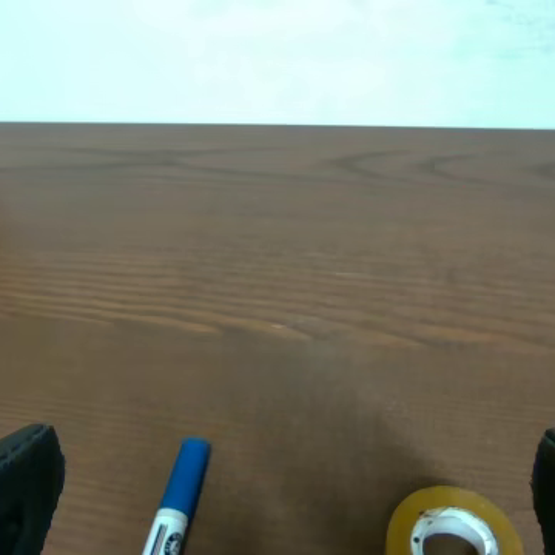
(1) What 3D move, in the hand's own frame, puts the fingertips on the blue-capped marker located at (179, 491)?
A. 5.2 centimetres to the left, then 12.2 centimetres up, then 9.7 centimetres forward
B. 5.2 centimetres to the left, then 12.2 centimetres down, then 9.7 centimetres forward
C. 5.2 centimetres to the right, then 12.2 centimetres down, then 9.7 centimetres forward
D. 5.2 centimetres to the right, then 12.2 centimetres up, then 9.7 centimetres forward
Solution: B
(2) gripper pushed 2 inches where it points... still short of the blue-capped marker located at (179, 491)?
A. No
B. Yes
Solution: B
